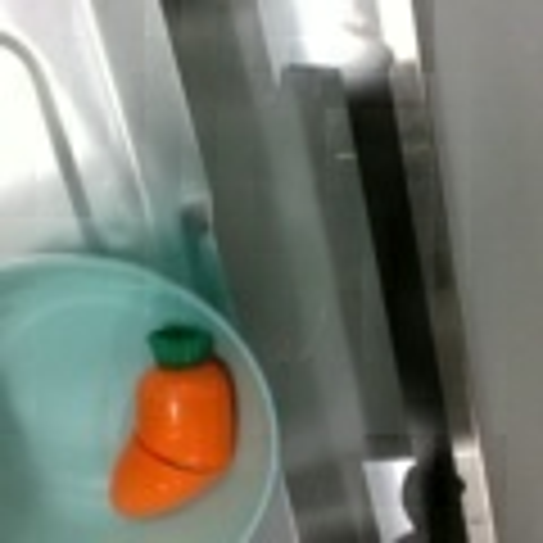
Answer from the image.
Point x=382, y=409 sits thirty centimetres from the camera.
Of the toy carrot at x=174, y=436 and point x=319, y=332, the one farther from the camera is point x=319, y=332.
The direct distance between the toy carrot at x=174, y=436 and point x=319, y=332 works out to eight centimetres.
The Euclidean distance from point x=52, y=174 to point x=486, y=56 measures nineteen centimetres.
